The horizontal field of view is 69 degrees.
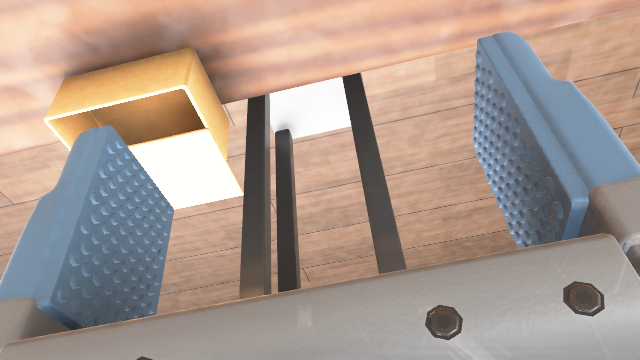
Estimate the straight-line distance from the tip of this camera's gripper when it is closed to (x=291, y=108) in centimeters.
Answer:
65.0

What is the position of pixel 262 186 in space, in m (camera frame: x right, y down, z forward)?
(-0.066, 0.007, 0.532)

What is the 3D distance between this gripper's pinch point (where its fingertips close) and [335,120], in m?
0.674

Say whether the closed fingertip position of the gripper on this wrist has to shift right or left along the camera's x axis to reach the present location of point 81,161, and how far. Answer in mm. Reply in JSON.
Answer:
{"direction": "left", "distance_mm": 53}

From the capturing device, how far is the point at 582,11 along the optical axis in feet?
1.172

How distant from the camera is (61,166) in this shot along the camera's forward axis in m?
1.450

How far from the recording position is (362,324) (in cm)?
6.3

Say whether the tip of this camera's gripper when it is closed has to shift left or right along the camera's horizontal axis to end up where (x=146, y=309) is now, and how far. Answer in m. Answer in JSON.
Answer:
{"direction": "left", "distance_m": 0.041}

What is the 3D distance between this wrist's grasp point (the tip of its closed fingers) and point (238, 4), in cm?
23.7

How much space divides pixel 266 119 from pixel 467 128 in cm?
100.4

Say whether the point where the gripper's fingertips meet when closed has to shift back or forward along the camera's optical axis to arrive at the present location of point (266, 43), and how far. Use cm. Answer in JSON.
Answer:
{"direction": "forward", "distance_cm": 22.6}

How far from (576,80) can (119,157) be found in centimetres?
150.3

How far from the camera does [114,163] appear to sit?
118mm

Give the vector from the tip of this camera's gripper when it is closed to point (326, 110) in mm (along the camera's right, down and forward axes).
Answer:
(15, -105, 649)

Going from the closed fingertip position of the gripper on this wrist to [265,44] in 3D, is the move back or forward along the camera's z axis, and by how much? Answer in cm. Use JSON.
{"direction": "forward", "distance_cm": 22.6}

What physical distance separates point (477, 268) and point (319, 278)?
205.0 cm

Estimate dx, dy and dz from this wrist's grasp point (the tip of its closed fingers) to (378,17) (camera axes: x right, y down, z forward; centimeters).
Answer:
(4.8, -10.9, 21.7)

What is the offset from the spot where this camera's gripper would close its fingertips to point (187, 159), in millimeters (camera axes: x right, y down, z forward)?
(-101, -4, 237)

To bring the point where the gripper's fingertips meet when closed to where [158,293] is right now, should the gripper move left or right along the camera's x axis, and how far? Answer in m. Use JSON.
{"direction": "left", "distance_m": 0.040}

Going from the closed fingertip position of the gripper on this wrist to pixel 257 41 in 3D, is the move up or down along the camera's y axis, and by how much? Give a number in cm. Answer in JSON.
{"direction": "up", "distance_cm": 9.3}
